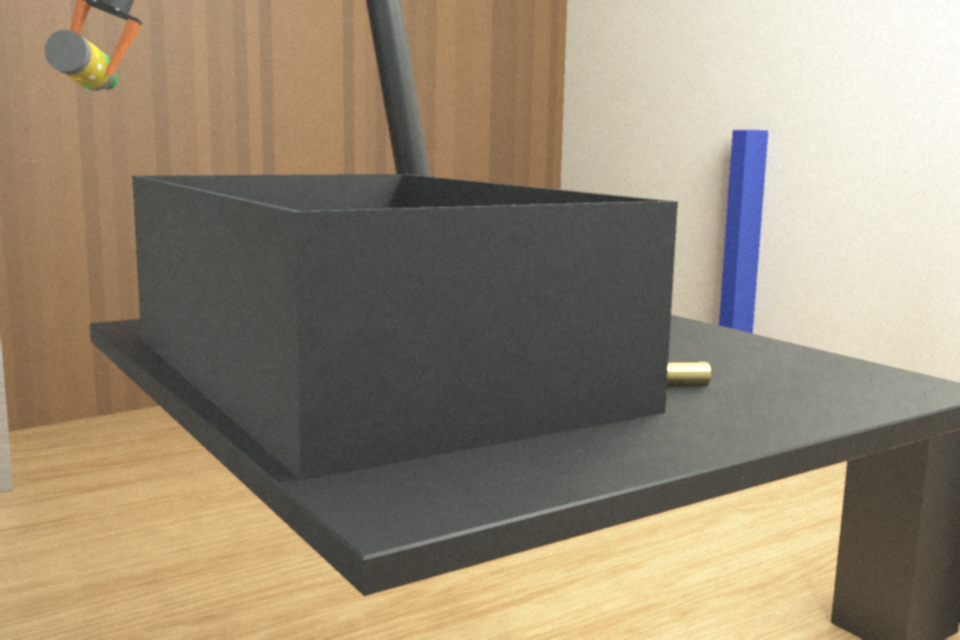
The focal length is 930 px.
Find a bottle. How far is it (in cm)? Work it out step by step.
Location: (79, 60)
Edges: (48, 38), (116, 84)
Size in pixels = √((116 − 48)² + (84 − 38)²) = 82 px
Real size ≈ 11.6 cm
Depth = focal length × real size / size in pixels = 930 × 11.6 / 82 = 131.6 cm
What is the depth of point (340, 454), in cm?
77.8
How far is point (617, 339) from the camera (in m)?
0.92
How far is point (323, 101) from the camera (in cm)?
379.5
